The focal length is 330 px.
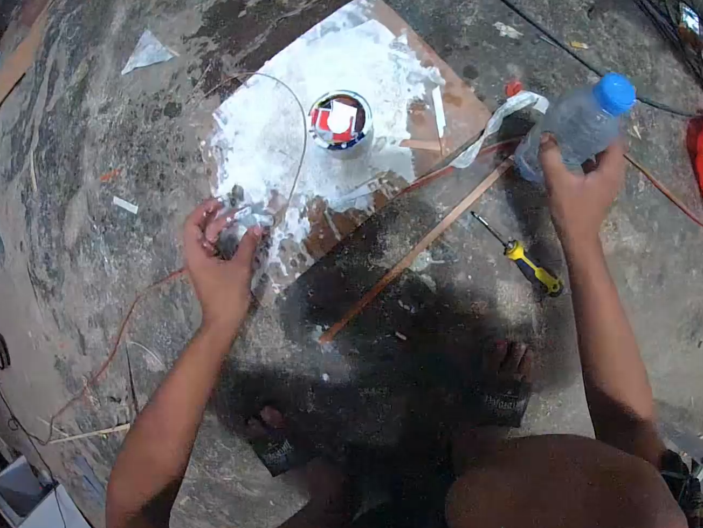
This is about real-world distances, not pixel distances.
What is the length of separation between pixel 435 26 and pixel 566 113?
0.27 meters

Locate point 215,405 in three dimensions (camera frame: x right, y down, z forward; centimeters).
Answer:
(-24.8, 24.5, 51.3)

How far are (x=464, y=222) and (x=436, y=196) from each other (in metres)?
0.05

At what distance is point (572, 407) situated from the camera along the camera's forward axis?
46.3cm

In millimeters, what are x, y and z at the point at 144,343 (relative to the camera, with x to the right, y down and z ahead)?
(-386, 140, 512)

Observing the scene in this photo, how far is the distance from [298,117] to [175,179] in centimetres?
21.9

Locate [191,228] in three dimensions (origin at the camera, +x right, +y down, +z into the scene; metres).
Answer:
(-0.181, -0.039, 0.340)

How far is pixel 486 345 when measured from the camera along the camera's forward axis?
43.9cm

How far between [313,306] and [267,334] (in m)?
0.09

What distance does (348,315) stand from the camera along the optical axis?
0.47m

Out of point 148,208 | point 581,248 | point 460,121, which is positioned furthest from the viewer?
point 148,208

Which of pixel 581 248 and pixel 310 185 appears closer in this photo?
pixel 581 248

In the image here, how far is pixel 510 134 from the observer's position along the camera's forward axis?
0.40 m

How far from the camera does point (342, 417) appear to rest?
0.49 m

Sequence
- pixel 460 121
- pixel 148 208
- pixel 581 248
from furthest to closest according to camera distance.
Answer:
pixel 148 208 > pixel 460 121 > pixel 581 248

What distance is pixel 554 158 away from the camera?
0.27m

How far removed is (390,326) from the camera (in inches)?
18.10

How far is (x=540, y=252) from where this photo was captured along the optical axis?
1.387 feet

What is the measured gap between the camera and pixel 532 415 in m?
0.48

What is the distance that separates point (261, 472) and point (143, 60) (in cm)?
79.5

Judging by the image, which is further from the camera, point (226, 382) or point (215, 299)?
point (226, 382)

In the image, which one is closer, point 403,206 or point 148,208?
point 403,206

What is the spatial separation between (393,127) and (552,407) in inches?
20.99
